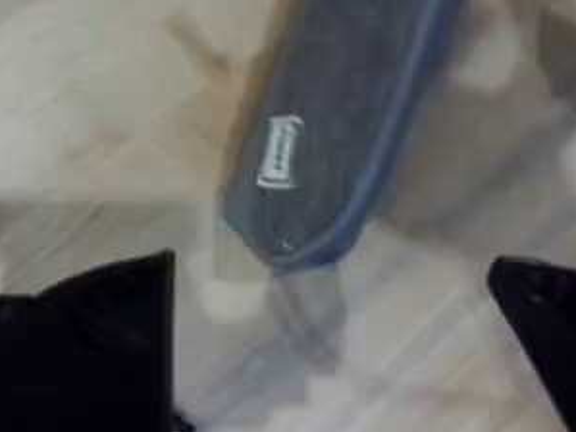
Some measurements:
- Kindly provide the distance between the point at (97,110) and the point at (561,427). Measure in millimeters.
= 341
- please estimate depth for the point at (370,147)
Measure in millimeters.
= 341
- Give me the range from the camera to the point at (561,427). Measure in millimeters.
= 464
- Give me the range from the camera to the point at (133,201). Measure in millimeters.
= 378
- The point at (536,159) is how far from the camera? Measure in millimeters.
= 478
